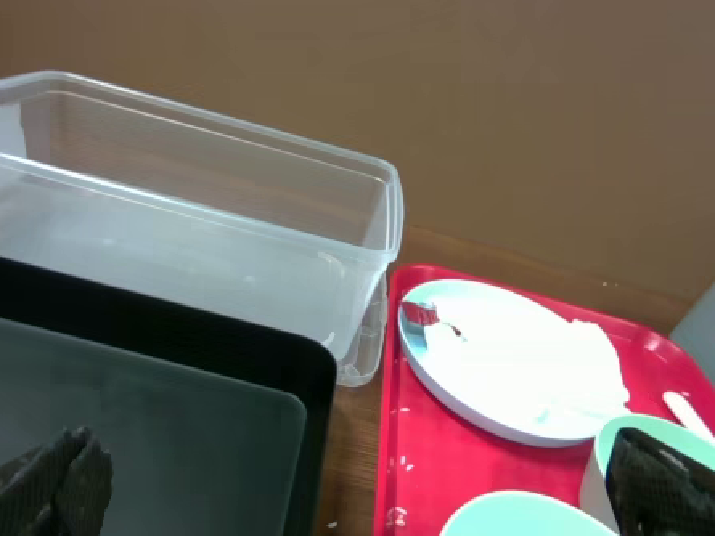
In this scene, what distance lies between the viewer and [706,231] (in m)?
0.62

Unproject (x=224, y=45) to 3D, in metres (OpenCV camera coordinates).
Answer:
(-0.140, -0.234, 0.549)

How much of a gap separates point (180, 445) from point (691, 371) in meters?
0.45

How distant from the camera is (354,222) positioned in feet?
1.59

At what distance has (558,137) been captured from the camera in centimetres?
57.4

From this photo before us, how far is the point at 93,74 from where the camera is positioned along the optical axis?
0.57 metres

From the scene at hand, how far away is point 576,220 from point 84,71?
58.5cm

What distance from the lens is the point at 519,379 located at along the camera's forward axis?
1.343ft

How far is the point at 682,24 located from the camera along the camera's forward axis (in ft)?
1.68

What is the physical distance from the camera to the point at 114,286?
1.048 ft

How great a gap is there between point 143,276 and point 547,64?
0.45 meters

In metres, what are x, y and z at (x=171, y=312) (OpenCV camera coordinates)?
(-0.115, 0.027, 0.323)

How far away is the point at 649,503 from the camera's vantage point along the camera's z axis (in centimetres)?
8.1

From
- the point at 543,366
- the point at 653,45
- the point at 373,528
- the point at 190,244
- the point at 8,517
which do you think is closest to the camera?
the point at 8,517

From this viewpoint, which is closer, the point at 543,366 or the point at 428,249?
the point at 543,366

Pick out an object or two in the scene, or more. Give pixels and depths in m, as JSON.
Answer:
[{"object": "black tray", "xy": [85, 382], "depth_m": 0.301}]

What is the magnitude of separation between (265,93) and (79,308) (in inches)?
13.27

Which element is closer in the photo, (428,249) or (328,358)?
(328,358)
